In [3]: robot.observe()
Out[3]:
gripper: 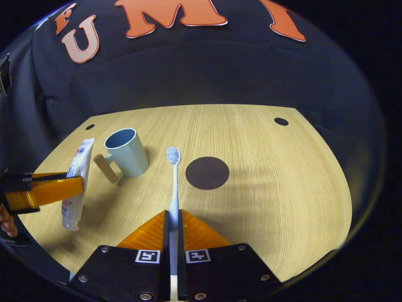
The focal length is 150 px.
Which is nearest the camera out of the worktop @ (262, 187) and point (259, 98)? The closer one is the worktop @ (262, 187).
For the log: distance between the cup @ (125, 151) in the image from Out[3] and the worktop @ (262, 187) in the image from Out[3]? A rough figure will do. I get 293 mm.
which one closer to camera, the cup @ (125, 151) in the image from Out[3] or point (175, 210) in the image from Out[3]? That would be point (175, 210) in the image from Out[3].
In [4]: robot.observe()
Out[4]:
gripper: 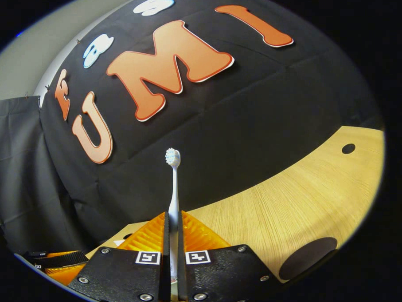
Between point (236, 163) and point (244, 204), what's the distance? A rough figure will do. It's about 152 mm.
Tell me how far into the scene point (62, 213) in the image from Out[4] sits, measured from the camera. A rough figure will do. Estimated at 446 mm.
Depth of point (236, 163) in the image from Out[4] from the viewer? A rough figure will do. 453 mm or so.
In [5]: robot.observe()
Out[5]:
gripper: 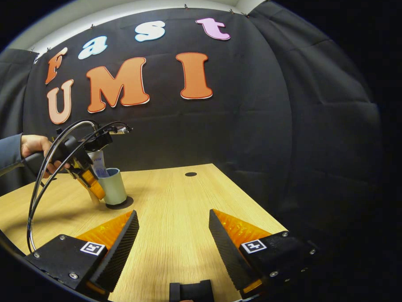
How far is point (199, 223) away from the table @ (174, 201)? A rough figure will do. Roughly 136 mm in a straight line.
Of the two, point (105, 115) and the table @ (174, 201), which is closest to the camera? That would be the table @ (174, 201).
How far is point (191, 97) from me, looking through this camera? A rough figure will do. The camera is 682 mm from point (191, 97).
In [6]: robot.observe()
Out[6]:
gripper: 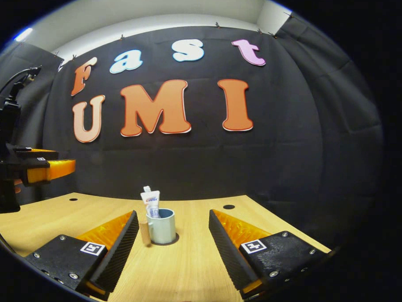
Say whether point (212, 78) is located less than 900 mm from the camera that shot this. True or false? True.
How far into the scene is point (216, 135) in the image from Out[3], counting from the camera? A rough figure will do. It's roughly 430 mm from the lens.
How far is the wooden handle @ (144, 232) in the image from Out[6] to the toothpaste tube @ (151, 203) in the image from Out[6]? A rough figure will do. Approximately 97 mm.
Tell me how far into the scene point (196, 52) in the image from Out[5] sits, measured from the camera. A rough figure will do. I'd say 604 mm.
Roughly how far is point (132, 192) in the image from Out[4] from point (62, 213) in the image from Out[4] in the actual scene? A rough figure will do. They're about 552 mm apart.
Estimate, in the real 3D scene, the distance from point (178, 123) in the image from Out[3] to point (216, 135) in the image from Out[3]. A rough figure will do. Just about 158 mm.
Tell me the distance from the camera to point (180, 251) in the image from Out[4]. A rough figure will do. About 68 mm.
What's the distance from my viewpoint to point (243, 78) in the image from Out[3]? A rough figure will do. Roughly 479 mm from the viewpoint.
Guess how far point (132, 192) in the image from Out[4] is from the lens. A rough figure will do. The camera is 553 mm from point (132, 192) in the image from Out[4].
